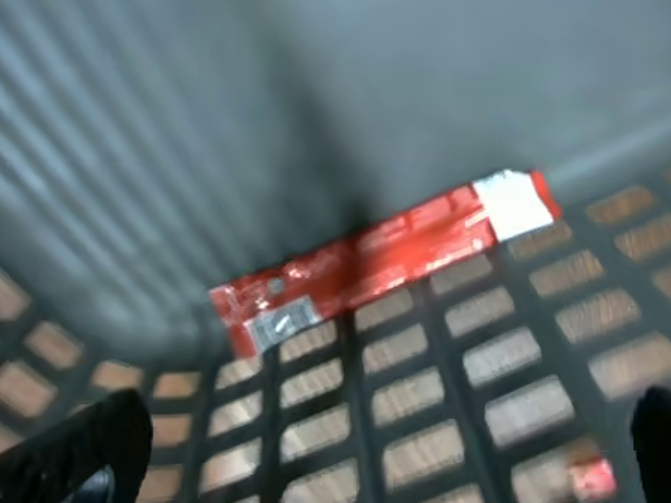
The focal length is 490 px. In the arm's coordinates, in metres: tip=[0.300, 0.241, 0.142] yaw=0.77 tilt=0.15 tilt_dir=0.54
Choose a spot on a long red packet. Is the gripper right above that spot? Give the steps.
Long red packet: pixel (386, 259)
Where the gripper would land: (350, 181)
Gap right in the image ~ 0.013 m
Gap up in the image ~ -0.028 m
Image right, in the arm's axes = (cos(yaw), sin(yaw)) = (cos(0.77), sin(0.77)) = (0.718, 0.696)
Image up, in the arm's axes = (-sin(yaw), cos(yaw)) = (-0.696, 0.718)
Move = gap right * image right + gap up * image up = 0.013 * (0.718, 0.696) + (-0.028) * (-0.696, 0.718) = (0.029, -0.011) m
New position = tip + move = (0.300, 0.241) + (0.029, -0.011) = (0.329, 0.230) m
Distance to move = sqrt(0.029**2 + (-0.011)**2) = 0.031 m
Lined up (within 0.02 m)? 0.031 >= 0.02, so no
